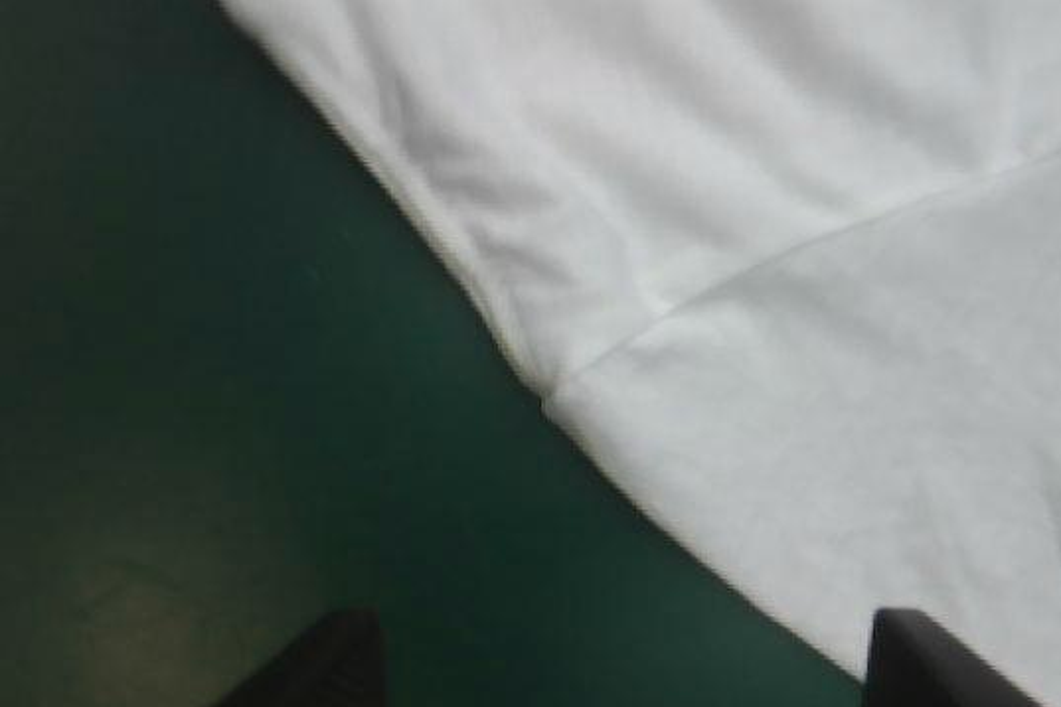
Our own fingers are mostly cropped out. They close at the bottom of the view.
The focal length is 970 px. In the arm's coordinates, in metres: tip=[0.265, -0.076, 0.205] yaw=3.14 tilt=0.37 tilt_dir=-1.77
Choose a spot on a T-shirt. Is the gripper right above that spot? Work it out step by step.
T-shirt: at (880, 283)
Where the gripper would land: (594, 548)
Gap right in the image ~ 0.073 m
Gap up in the image ~ 0.063 m
Image right, in the arm's axes = (cos(yaw), sin(yaw)) = (cos(3.14), sin(3.14)) = (-1.000, 0.002)
Image up, in the arm's axes = (-sin(yaw), cos(yaw)) = (-0.002, -1.000)
Move = gap right * image right + gap up * image up = 0.073 * (-1.000, 0.002) + 0.063 * (-0.002, -1.000) = (-0.073, -0.063) m
New position = tip + move = (0.265, -0.076) + (-0.073, -0.063) = (0.192, -0.139) m
Distance to move = sqrt((-0.073)**2 + (-0.063)**2) = 0.096 m
Lined up (within 0.02 m)? 0.096 >= 0.02, so no
